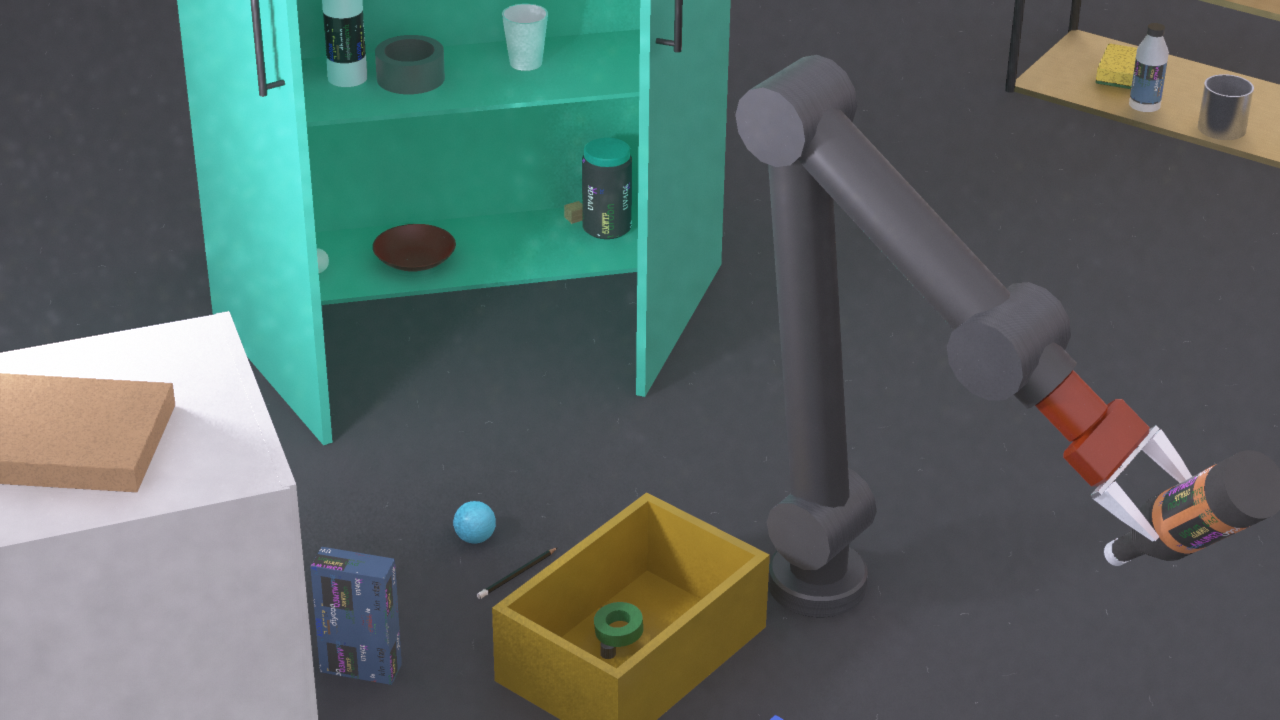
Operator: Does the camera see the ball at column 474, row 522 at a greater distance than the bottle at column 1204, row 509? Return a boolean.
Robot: True
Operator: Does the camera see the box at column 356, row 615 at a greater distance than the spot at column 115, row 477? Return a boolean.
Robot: True
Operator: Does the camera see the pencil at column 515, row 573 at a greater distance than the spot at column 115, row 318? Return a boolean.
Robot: False
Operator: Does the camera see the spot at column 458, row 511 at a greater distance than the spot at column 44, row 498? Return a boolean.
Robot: True
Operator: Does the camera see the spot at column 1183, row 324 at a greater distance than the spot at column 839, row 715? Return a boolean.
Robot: True
